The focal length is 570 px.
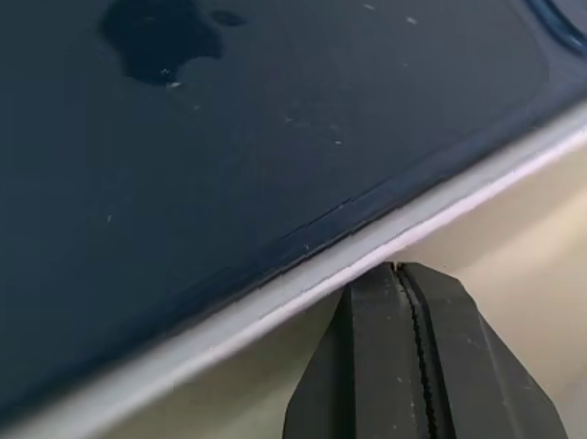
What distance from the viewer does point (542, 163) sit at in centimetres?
8.7

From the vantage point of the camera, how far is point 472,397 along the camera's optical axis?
0.197 feet

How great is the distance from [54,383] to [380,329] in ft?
0.136

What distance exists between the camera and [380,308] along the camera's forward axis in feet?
0.240

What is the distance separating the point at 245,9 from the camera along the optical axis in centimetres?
8.4

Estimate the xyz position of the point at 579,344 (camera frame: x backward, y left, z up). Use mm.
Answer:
(-104, -55, -24)

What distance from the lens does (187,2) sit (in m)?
0.084

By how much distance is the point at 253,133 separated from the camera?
80 millimetres

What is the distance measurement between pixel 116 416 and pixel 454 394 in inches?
1.73

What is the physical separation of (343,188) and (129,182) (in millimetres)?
29

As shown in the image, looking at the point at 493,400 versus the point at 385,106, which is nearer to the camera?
the point at 493,400

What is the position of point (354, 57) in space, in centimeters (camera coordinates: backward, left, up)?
(-8.4, -0.9, 2.4)

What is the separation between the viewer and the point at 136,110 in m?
0.080

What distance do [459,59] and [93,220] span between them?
5.7cm

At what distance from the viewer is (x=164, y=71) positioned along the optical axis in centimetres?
8.1

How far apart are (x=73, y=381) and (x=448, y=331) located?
4.8 centimetres

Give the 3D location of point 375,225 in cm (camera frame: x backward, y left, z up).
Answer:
(-8.2, -1.2, -0.1)

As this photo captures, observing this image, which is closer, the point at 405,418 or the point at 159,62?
the point at 405,418

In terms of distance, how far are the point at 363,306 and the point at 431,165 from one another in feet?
0.079

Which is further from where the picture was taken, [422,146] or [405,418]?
[422,146]

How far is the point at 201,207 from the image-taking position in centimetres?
7.8
